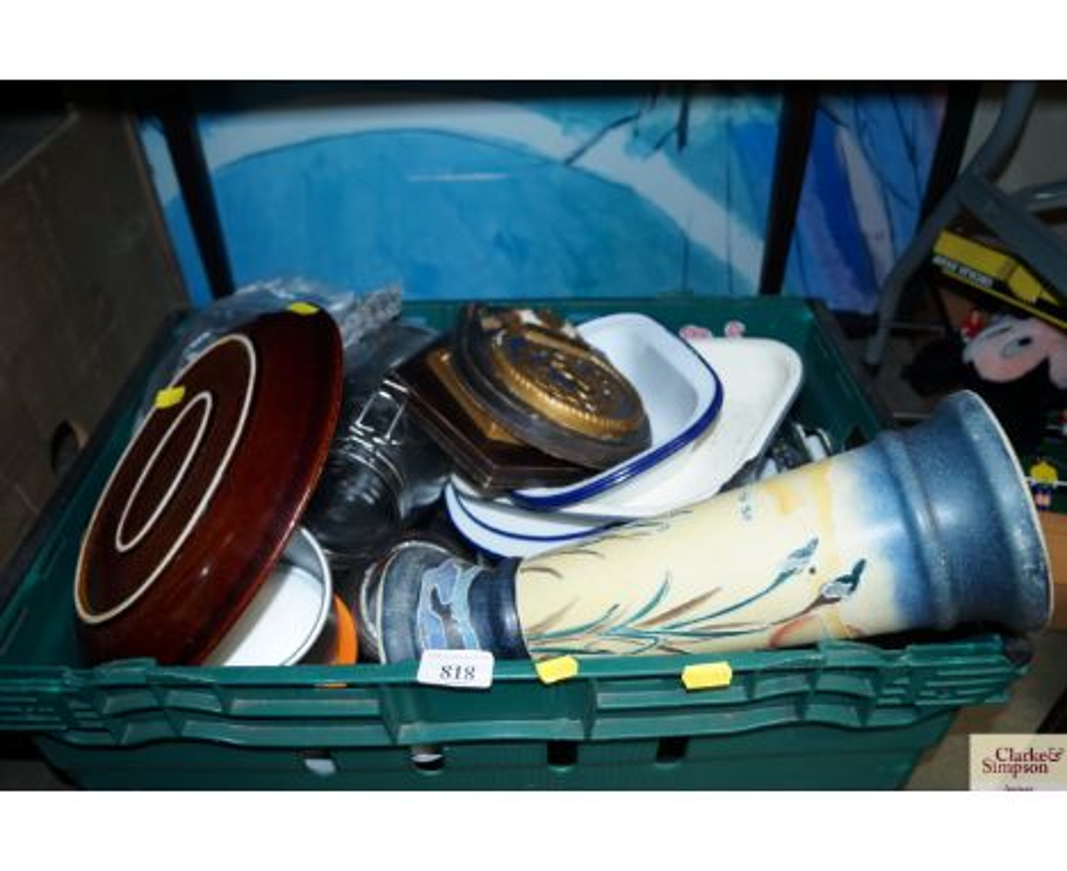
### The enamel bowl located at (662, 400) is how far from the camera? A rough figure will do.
It's 88 centimetres away.

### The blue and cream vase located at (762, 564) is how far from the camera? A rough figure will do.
It's 69 centimetres away.

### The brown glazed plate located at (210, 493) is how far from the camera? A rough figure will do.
It's 69 centimetres away.

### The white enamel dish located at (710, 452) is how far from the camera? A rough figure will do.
It's 85 centimetres away.

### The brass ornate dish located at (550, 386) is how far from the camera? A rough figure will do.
It's 79 centimetres away.

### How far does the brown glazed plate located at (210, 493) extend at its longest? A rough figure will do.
My estimate is 24 centimetres.

